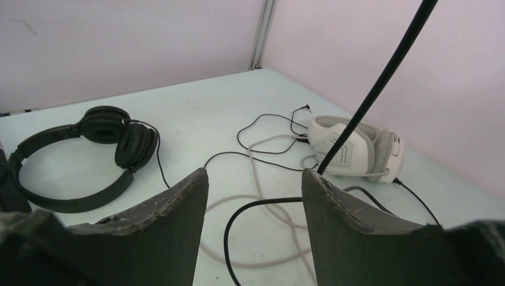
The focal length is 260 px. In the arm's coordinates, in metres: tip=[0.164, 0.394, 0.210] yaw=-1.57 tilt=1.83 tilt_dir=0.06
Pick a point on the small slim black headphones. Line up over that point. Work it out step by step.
Small slim black headphones: pixel (106, 126)
Going straight down, the gripper lands: below the picture
Gap right in the picture ≈ -0.200 m
Gap up in the picture ≈ 0.212 m
Picture right, in the arm's axes = (cos(yaw), sin(yaw)) = (cos(-1.57), sin(-1.57)) = (0.001, -1.000)
Picture up, in the arm's axes = (-sin(yaw), cos(yaw)) = (1.000, 0.001)
Move = gap right * picture right + gap up * picture up = -0.200 * (0.001, -1.000) + 0.212 * (1.000, 0.001) = (0.212, 0.200) m
Goal = tip + move = (0.164, 0.394) + (0.212, 0.200) = (0.376, 0.594) m
Length of the move = sqrt(0.212^2 + 0.200^2) = 0.291 m
Lined up before moving (within 0.02 m)? 0.291 >= 0.02, so no
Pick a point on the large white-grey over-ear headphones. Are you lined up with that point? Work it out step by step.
Large white-grey over-ear headphones: pixel (368, 157)
Going straight down, the gripper lands: below the picture
Gap right in the picture ≈ 0.217 m
Gap up in the picture ≈ 0.223 m
Picture right, in the arm's axes = (cos(yaw), sin(yaw)) = (cos(-1.57), sin(-1.57)) = (0.001, -1.000)
Picture up, in the arm's axes = (-sin(yaw), cos(yaw)) = (1.000, 0.001)
Move = gap right * picture right + gap up * picture up = 0.217 * (0.001, -1.000) + 0.223 * (1.000, 0.001) = (0.223, -0.217) m
Goal = tip + move = (0.164, 0.394) + (0.223, -0.217) = (0.387, 0.177) m
Length of the move = sqrt(0.223^2 + (-0.217)^2) = 0.311 m
Lined up (within 0.02 m)? 0.311 >= 0.02, so no
